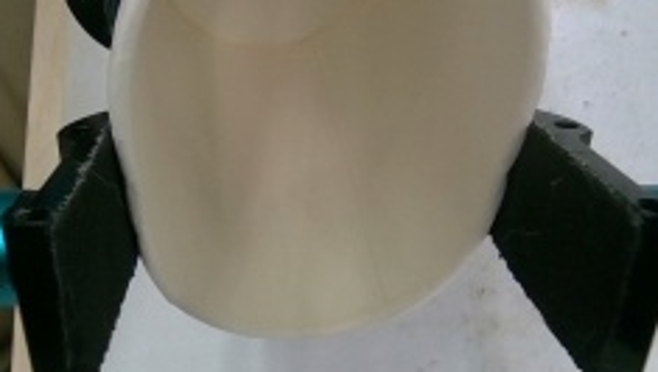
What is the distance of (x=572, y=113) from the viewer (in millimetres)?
239

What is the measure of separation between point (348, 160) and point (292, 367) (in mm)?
97

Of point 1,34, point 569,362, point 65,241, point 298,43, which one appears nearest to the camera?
point 65,241

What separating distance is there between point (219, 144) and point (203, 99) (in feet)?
0.04

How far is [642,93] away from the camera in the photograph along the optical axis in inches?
9.66

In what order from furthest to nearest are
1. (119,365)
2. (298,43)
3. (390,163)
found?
1. (119,365)
2. (298,43)
3. (390,163)

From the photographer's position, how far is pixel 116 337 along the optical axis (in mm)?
193

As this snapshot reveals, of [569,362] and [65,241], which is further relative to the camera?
[569,362]

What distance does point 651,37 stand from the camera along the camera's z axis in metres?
0.25

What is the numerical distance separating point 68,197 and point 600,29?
0.772 feet

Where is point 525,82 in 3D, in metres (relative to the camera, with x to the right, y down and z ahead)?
(0.030, -0.016, 0.097)

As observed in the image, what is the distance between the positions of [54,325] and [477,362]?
0.537ft

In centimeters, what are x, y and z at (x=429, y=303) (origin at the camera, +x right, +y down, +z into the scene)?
(3.3, 4.0, 21.1)

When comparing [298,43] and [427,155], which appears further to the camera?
[298,43]

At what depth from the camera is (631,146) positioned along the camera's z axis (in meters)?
0.24

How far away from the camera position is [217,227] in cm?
10.9

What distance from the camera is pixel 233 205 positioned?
0.12 m

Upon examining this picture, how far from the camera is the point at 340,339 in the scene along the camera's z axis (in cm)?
20.3

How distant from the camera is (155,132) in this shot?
0.319 feet

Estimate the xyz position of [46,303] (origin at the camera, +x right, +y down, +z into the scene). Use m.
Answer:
(-0.034, 0.014, 0.070)

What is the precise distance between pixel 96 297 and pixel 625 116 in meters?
0.22

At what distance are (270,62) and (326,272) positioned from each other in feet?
0.20

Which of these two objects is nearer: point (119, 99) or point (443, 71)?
point (119, 99)
